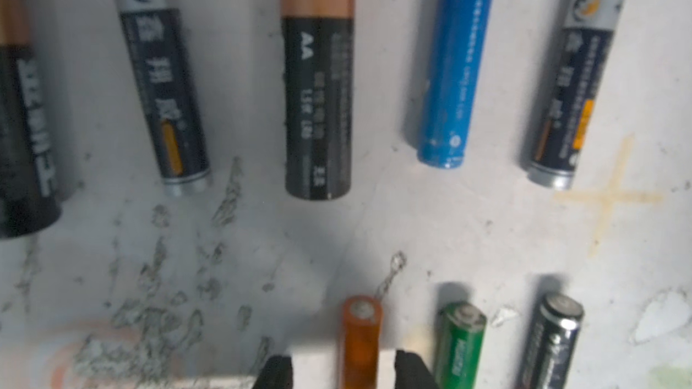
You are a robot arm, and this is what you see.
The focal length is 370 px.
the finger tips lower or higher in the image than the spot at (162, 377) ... higher
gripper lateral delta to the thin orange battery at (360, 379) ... 0.4 centimeters to the right
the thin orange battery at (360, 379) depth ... 9.2 centimeters
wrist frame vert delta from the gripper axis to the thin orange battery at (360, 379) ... 0.3 centimeters down
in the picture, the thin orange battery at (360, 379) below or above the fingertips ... below
